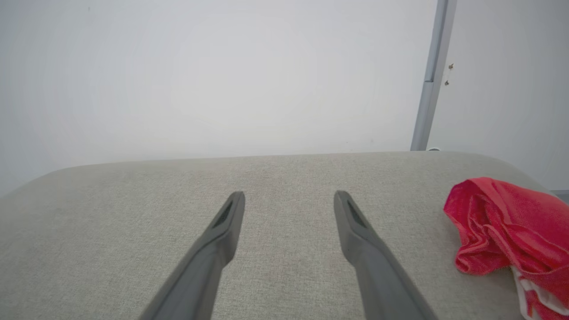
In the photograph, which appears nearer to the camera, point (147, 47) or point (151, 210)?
point (151, 210)

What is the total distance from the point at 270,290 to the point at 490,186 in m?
0.230

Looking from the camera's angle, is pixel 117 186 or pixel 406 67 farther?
pixel 406 67

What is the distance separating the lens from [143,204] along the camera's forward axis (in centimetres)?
33.5

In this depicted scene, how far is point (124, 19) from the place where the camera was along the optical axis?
0.502 meters

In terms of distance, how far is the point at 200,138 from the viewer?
0.650 metres

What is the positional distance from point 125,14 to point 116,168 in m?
0.361

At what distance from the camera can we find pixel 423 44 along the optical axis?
0.480 metres

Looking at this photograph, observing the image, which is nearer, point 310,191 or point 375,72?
point 310,191

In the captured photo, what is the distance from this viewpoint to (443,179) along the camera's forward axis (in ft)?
1.036

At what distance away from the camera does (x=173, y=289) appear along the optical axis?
61 mm

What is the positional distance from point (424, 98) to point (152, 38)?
0.689 m

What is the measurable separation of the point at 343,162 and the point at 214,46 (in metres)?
0.410

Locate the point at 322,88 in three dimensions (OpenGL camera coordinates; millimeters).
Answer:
(98, 177, -550)

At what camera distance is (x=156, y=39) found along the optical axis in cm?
52.2

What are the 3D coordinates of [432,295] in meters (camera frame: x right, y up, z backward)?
(0.127, -0.117, -0.181)

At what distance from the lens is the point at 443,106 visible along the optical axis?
0.586 metres
